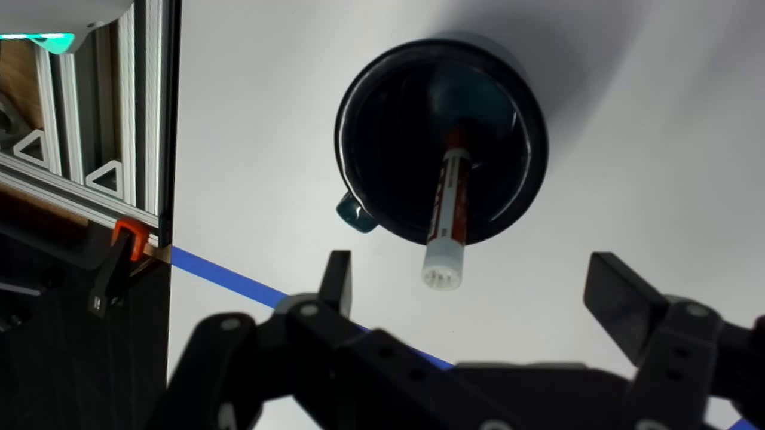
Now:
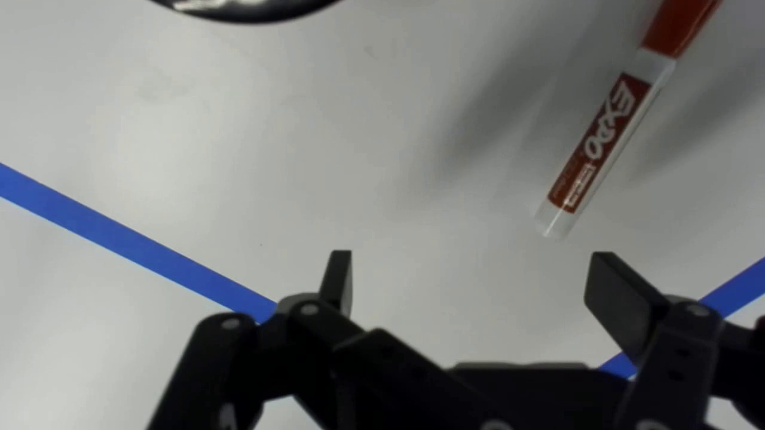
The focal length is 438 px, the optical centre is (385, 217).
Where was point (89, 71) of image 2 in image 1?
[348, 242]
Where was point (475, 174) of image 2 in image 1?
hidden
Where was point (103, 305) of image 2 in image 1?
hidden
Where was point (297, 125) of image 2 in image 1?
[470, 253]
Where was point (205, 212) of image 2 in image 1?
[416, 312]
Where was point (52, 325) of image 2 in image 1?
hidden
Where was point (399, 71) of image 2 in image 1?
[531, 213]
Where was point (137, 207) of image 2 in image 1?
[375, 313]
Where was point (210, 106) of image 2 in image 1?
[416, 250]
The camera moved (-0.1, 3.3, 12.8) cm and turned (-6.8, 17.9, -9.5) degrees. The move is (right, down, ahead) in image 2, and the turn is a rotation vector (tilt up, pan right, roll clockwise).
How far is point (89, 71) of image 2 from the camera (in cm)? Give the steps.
Match in image 1: (348, 242)
Lens distortion: small
With the camera's turn undone = (348, 242) rotated by (6.8, -17.9, 9.5) degrees = (202, 171)
Disparity in x = 202 − 89 = 113 px
Pixels from centre = 202 − 385 = -183 px
Depth = (focal length × move right − pixels from centre × move ahead) ÷ disparity = (438 × (-0.1) − (-183) × 12.8) ÷ 113 = (-43.8 − (-2342.4)) ÷ 113 = 2298.6 ÷ 113 = 20.3 cm
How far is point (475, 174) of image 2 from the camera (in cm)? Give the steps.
Match in image 1: hidden, so can't triangulate
Depth ≈ 21.9 cm
